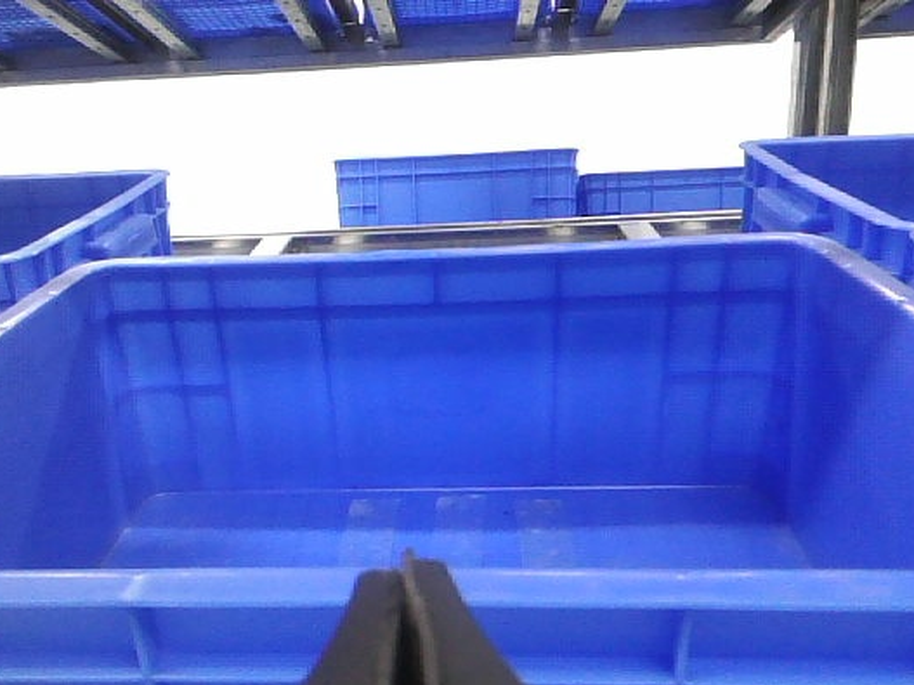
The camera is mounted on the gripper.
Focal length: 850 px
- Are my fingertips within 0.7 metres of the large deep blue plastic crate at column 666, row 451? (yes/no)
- yes
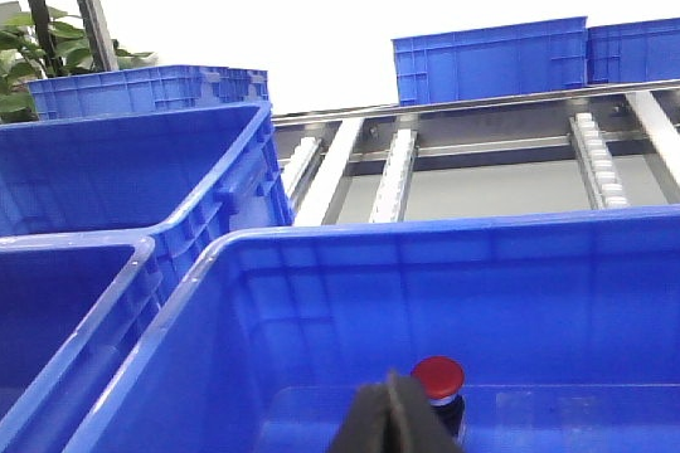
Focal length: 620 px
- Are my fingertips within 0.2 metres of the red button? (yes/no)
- no
